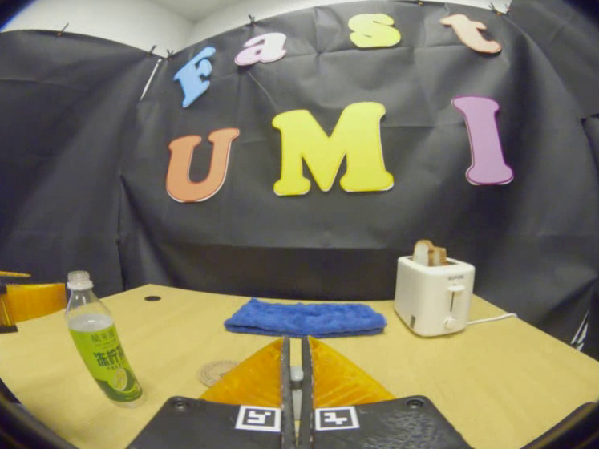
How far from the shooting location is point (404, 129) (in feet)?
2.056

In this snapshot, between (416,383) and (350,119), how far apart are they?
2.395 ft

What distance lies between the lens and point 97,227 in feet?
2.750

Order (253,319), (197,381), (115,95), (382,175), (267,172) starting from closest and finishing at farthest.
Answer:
(197,381) → (253,319) → (382,175) → (267,172) → (115,95)

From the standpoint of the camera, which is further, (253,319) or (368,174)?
(368,174)

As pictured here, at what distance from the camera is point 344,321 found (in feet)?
1.628

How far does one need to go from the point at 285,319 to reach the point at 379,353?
0.219m

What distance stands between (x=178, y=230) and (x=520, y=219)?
3.453ft

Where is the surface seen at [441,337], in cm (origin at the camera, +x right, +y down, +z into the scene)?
(27.3, 24.7, 39.9)

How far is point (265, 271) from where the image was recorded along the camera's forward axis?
0.738 metres

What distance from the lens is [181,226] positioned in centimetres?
82.5

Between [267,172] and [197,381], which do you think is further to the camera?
[267,172]

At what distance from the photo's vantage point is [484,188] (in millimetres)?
530

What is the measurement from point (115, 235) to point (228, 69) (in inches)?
36.88

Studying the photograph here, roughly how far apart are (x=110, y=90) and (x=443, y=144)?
1446mm

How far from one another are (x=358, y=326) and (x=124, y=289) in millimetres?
987

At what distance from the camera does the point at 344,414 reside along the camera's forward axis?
61mm

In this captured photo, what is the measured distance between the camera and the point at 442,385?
0.826 ft

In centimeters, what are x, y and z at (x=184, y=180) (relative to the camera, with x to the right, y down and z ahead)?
(-40.8, -17.6, 84.6)

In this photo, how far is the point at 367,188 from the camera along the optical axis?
2.155ft

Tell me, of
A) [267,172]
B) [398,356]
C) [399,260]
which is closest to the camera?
[398,356]

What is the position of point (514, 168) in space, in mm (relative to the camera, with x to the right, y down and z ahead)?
(566, -165, 490)

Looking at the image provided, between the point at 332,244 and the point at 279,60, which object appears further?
the point at 279,60
